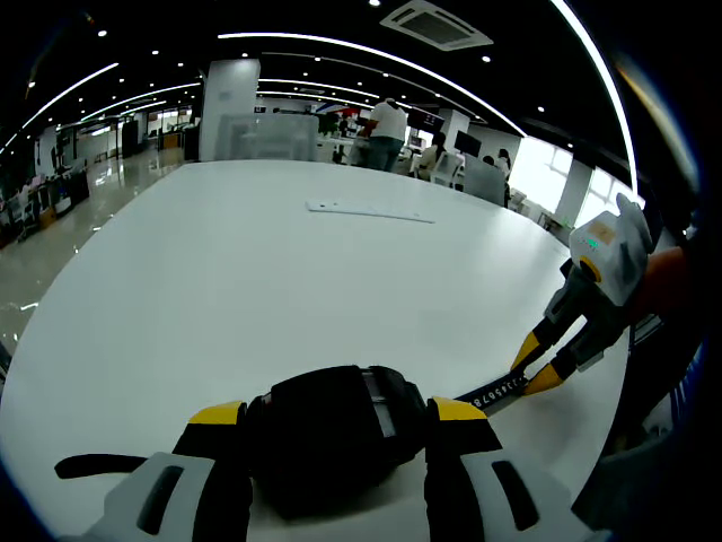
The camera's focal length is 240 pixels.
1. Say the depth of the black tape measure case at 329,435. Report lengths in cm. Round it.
approx. 7 centimeters
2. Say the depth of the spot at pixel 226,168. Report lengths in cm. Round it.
approx. 66 centimeters
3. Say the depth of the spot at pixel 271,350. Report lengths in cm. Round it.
approx. 18 centimeters
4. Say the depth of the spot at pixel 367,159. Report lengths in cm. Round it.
approx. 264 centimeters
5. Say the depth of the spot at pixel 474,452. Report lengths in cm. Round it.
approx. 6 centimeters
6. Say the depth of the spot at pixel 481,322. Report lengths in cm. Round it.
approx. 26 centimeters
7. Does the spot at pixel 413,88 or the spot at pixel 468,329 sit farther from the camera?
the spot at pixel 413,88
